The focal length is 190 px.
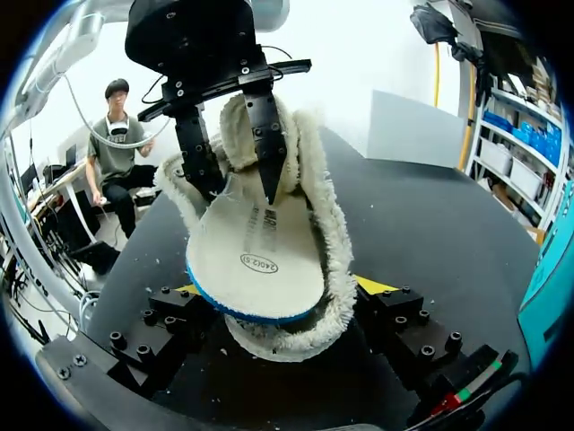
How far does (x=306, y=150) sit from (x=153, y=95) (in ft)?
5.712

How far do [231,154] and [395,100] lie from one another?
1.097 ft

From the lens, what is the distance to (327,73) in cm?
116.6

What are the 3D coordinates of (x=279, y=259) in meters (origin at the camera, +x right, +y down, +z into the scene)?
(-0.005, 0.024, 0.097)

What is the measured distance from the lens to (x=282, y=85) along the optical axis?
1.243 m

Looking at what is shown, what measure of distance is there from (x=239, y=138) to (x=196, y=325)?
5.04 inches

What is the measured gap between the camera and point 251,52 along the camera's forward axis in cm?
9.5

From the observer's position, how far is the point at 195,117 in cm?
11.5

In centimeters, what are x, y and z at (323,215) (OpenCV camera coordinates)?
(1.9, 0.1, 10.4)

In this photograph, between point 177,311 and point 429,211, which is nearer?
point 177,311

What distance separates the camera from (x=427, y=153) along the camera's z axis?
33.8 centimetres

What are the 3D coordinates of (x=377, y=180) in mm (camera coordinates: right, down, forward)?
(136, -50, 266)

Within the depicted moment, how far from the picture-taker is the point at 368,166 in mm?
312

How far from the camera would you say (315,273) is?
3.60 inches

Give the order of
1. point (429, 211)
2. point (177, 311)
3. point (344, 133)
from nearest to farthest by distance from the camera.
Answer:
point (177, 311) < point (429, 211) < point (344, 133)

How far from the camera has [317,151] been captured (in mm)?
110

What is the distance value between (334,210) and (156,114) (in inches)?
5.86

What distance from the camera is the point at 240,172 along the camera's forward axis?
0.472 feet

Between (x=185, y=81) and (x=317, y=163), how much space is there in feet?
0.368

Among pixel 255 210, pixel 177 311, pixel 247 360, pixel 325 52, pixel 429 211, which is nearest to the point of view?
pixel 177 311

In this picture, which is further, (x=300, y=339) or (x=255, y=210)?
(x=255, y=210)

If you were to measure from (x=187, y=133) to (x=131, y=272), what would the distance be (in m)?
0.135

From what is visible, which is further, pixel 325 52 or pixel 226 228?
pixel 325 52
